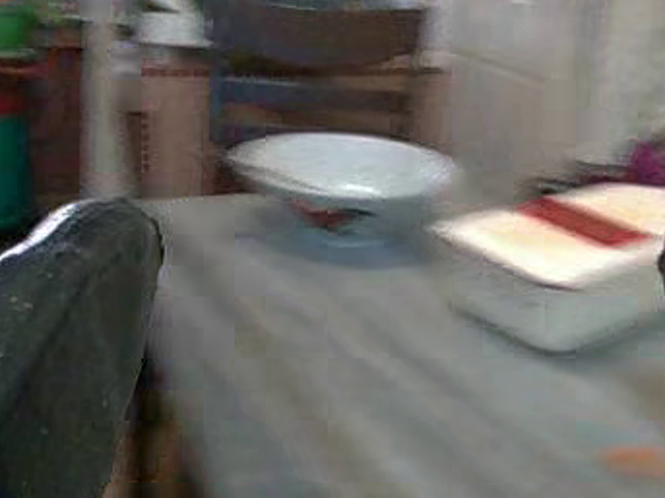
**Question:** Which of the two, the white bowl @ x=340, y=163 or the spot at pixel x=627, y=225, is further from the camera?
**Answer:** the white bowl @ x=340, y=163

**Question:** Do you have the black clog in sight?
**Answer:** no

